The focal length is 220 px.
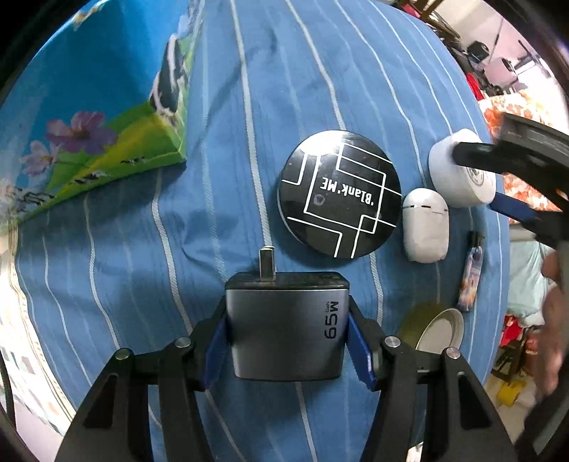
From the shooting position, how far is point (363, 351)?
76 millimetres

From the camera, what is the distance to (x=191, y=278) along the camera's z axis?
0.147 metres

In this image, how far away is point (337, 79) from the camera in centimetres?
16.2

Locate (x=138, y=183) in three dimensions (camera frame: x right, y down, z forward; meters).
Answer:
(-0.122, -0.047, 0.144)

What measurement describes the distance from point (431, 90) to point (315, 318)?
29.7 centimetres

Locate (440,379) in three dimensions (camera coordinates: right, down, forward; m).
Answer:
(0.058, 0.052, 0.053)

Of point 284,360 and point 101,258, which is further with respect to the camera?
point 101,258

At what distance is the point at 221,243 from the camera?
153 mm

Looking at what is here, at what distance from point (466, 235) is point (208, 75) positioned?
0.318 m

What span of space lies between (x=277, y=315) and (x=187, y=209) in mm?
102

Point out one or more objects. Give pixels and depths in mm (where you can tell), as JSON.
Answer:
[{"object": "round tin lid", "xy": [439, 326], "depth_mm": 178}, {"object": "lighter", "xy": [471, 277], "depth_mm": 179}, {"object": "white earbud case", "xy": [425, 224]}, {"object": "blue striped cloth", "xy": [249, 142], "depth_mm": 156}, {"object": "milk carton box", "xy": [89, 107]}]

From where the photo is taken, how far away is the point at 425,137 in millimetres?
176

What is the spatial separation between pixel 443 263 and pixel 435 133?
14.4cm

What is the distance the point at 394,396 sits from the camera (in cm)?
4.7

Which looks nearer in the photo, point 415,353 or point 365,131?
point 415,353

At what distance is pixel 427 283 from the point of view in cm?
17.9

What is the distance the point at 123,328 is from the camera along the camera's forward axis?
13.6 cm

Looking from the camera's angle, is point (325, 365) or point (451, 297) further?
point (451, 297)
